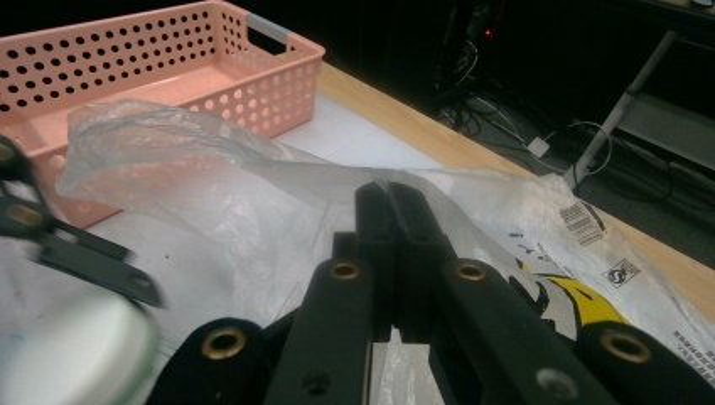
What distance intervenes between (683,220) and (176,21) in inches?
69.72

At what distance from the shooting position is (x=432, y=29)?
4.853 feet

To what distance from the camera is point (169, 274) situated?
0.278 m

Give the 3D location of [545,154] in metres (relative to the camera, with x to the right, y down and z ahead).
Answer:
(0.821, -0.208, 1.590)

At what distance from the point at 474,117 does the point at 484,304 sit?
6.150 feet

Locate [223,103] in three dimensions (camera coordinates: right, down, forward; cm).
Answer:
(-12.2, -8.9, 33.3)

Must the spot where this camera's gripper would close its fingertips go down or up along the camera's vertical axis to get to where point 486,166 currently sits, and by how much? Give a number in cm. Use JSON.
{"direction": "up", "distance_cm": 5.0}

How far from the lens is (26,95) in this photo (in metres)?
0.377

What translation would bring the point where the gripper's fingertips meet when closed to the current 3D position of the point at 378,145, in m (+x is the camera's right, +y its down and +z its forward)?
(0.016, -0.071, 0.307)

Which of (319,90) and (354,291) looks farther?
(319,90)

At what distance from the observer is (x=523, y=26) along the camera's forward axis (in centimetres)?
159.7

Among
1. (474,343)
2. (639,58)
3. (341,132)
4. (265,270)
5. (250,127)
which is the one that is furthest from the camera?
(639,58)

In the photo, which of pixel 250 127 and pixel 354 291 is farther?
pixel 250 127

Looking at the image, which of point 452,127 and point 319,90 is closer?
point 319,90

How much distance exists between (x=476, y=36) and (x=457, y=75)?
191 mm

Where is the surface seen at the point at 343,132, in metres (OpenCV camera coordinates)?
(-0.016, -0.082, 0.433)

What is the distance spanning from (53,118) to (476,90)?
1826 mm

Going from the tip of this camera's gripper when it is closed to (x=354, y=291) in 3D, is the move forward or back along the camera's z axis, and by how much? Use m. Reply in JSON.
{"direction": "back", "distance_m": 0.046}

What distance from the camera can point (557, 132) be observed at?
1583 millimetres

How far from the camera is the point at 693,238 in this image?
132.8 cm

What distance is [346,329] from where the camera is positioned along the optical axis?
57 mm

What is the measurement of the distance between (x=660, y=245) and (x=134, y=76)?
0.619 meters

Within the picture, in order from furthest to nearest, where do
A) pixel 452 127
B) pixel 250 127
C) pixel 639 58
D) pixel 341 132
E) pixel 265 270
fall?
pixel 452 127 → pixel 639 58 → pixel 341 132 → pixel 250 127 → pixel 265 270

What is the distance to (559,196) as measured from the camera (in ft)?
1.026

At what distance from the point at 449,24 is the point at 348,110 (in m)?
1.243

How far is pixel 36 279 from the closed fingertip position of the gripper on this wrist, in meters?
0.291

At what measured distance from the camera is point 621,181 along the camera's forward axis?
1521mm
